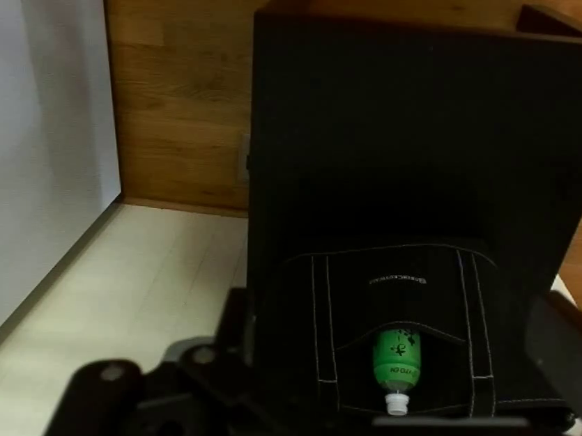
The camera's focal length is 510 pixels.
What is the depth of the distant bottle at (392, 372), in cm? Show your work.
True size: about 5.9 cm
Endpoints: (374, 372), (419, 372)
Apparent size = 419 - 374 = 45 px
Distance = focal length * true size / apparent size = 510 * 5.9 / 45 = 66.9 cm
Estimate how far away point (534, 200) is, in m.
0.81
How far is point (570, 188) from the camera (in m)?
0.80
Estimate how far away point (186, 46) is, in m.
1.19
